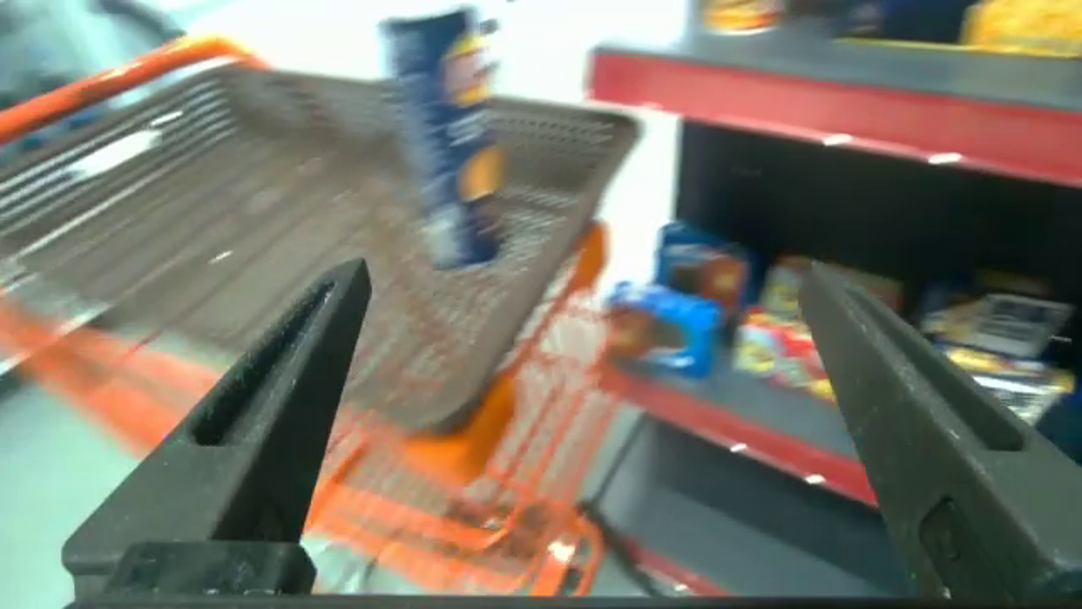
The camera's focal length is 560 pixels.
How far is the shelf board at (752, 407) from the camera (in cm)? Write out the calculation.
True size ≈ 9.5 cm
Opposite edges: (734, 450), (764, 382)
Size in pixels = sqrt((764 - 734)^2 + (450 - 382)^2) = 74 px
Distance = focal length * true size / size in pixels = 560 * 9.5 / 74 = 71.9 cm
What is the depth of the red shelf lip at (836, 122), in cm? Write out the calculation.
True size ≈ 4.2 cm
Opposite edges: (832, 144), (843, 84)
Size in pixels = sqrt((843 - 832)^2 + (144 - 84)^2) = 61 px
Distance = focal length * true size / size in pixels = 560 * 4.2 / 61 = 38.6 cm
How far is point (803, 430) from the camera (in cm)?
67.7
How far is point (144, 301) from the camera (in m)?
0.500
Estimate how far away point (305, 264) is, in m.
0.516
